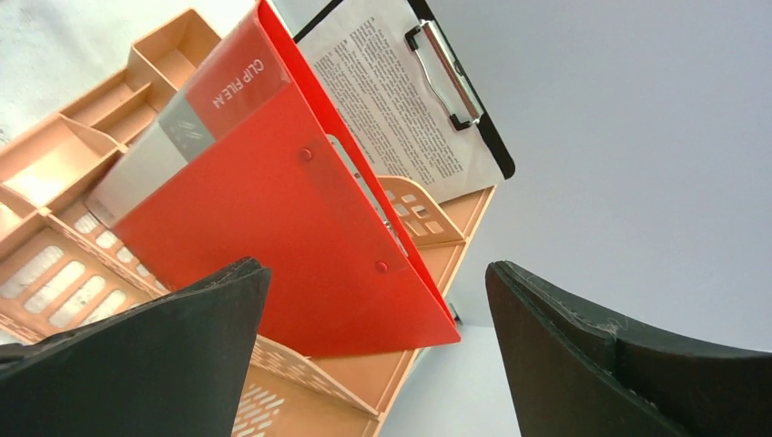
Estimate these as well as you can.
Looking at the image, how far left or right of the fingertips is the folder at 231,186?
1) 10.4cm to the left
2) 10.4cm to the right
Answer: 1
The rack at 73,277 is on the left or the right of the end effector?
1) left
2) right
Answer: 1
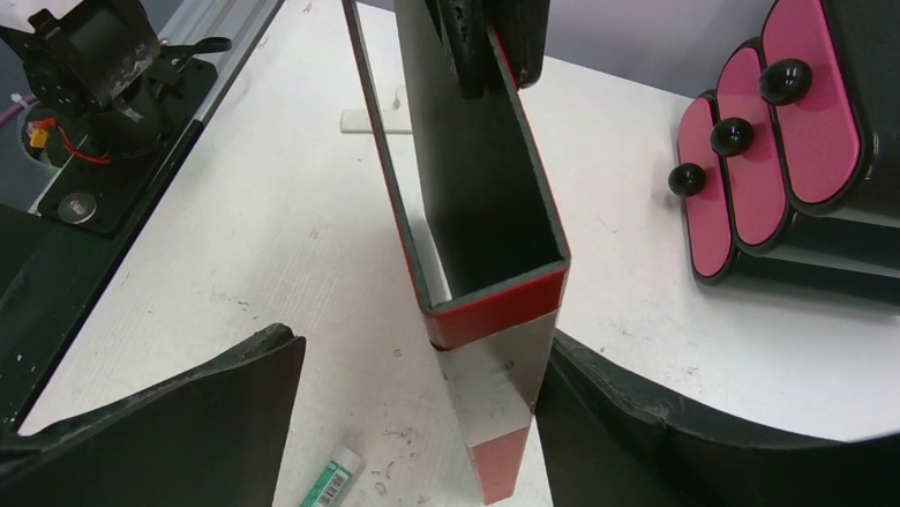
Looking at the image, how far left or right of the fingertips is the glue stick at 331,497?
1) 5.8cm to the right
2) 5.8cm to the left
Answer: 2
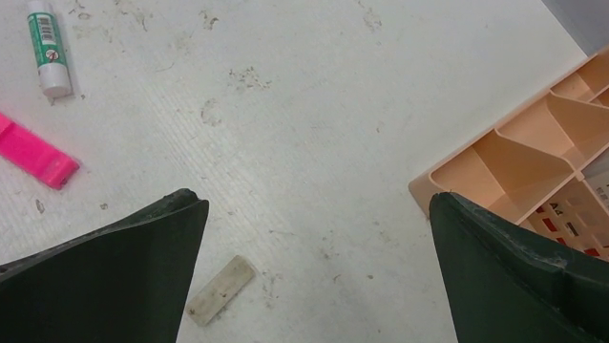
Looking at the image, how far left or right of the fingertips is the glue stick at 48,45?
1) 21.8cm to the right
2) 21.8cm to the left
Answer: 2
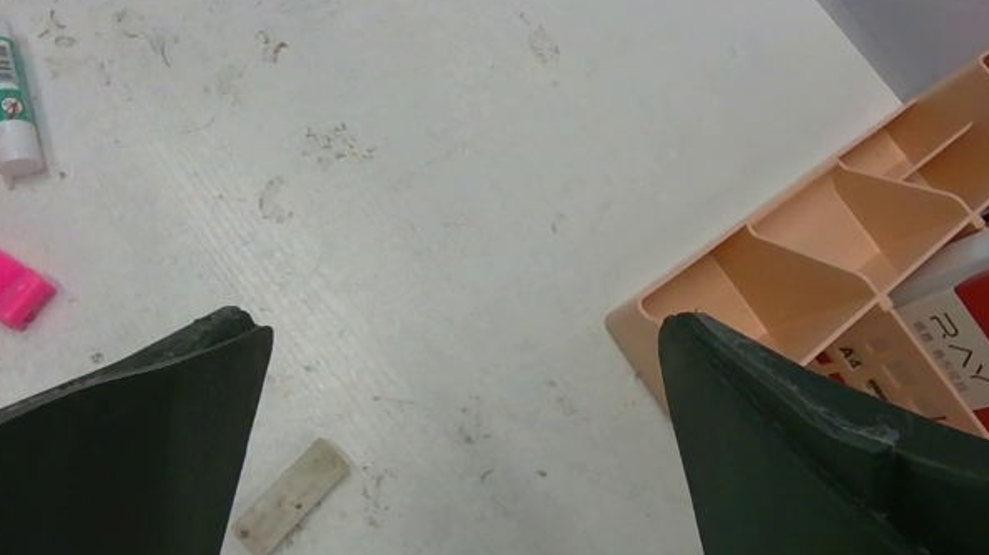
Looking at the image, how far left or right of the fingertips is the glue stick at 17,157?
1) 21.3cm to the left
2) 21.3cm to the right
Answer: 1
